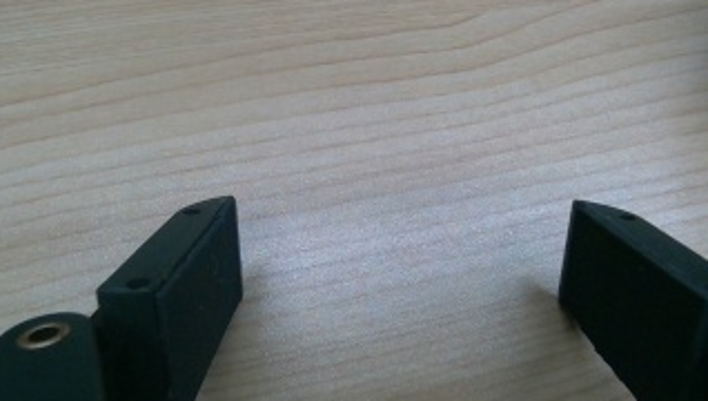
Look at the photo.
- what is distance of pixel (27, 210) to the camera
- 116 mm
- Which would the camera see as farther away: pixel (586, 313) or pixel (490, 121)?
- pixel (490, 121)
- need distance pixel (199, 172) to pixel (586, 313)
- 92 mm
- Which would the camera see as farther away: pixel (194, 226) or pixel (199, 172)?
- pixel (199, 172)
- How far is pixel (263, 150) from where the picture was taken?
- 125 mm
